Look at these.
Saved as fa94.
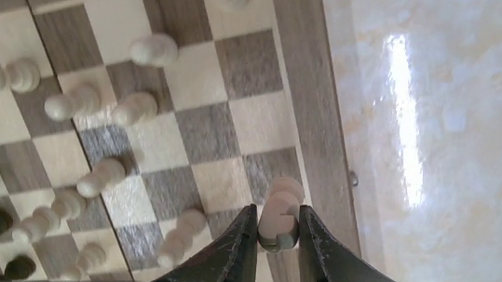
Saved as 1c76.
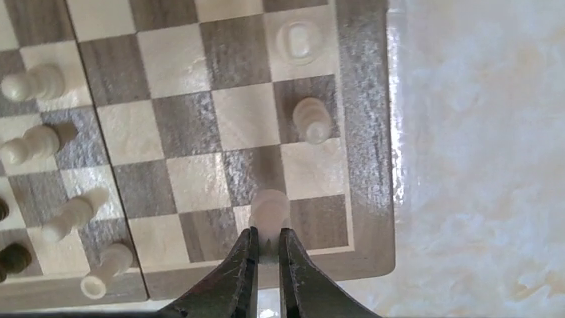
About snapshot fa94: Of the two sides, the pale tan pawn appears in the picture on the left.
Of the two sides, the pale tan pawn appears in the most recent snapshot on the left.
